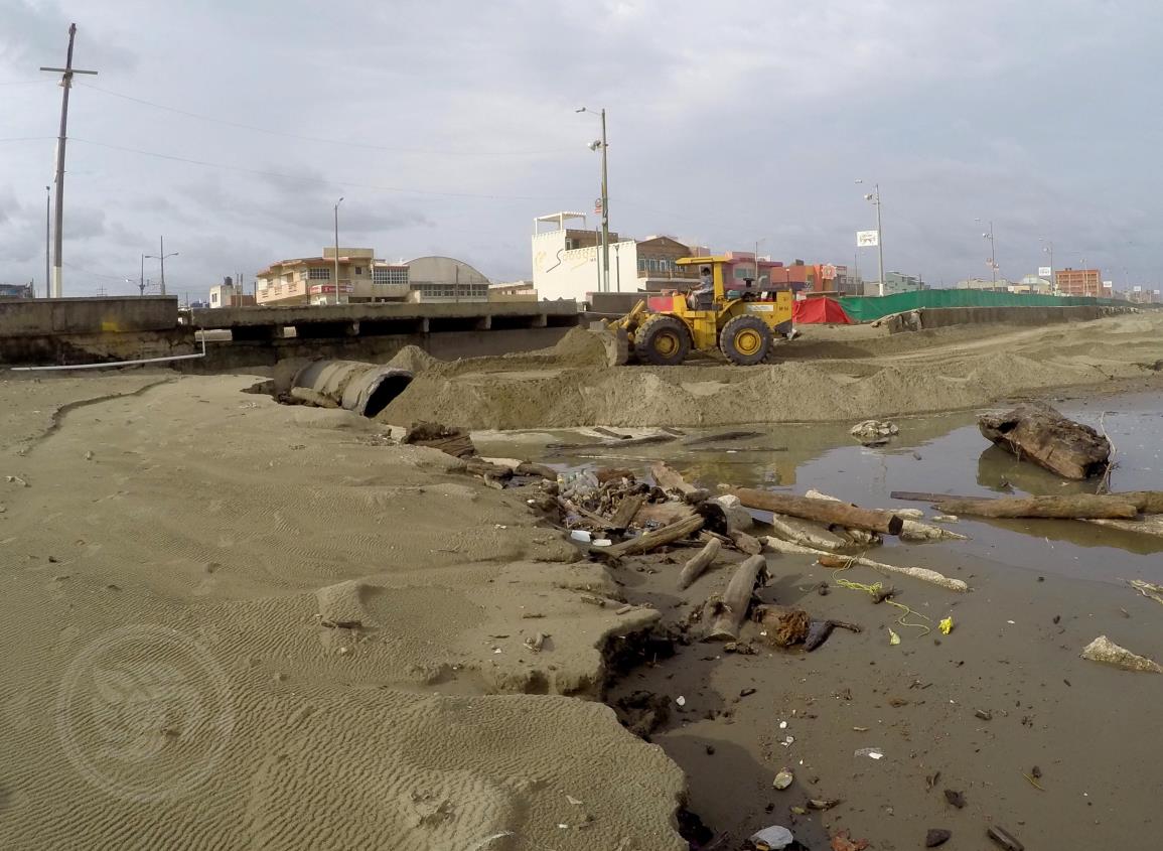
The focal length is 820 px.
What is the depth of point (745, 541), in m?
6.805
